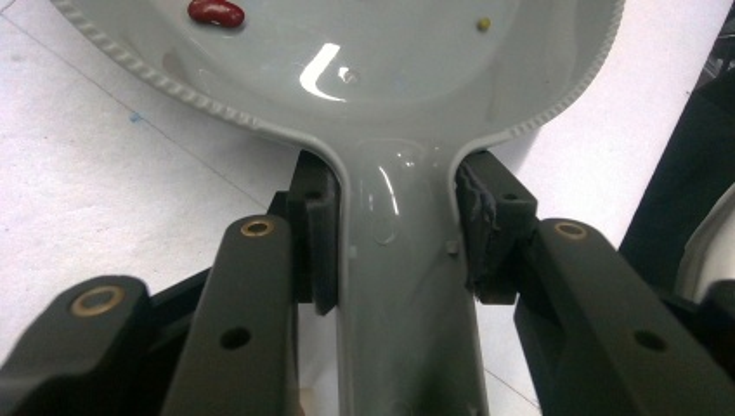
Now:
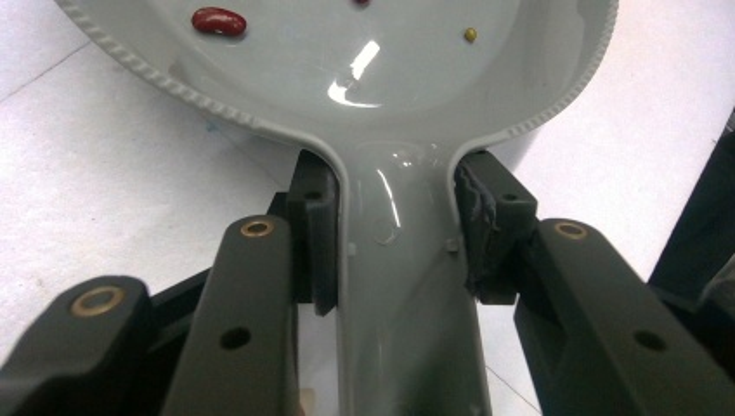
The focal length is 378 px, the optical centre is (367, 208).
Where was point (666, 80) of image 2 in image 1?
[637, 29]
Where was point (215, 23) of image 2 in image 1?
moved
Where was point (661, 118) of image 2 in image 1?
[632, 71]
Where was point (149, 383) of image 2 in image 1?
on the gripper
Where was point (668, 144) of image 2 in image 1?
[639, 99]
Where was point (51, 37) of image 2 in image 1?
out of view
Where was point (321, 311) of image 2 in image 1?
on the gripper
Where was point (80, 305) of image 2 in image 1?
on the gripper
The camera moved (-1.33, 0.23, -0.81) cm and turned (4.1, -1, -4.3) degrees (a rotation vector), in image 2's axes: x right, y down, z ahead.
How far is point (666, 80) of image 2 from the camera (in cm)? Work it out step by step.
Match in image 1: (637, 29)
Lens distortion: small
Corrected for the turn = (637, 29) rotated by (-4.1, 1, 4.3) degrees = (651, 79)
Disparity in x = 651 - 666 = -15 px
Pixels from centre = 651 - 367 = 284 px
Depth = (focal length * move right - pixels from centre * move ahead) / disparity = (378 * (-1.33) - 284 * (-0.81)) / (-15) = (-502.74 - (-230.04)) / (-15) = -272.7 / (-15) = 18.2 cm
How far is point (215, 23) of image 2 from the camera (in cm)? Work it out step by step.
Match in image 1: it moved, so can't triangulate
Estimated depth ≈ 10.1 cm
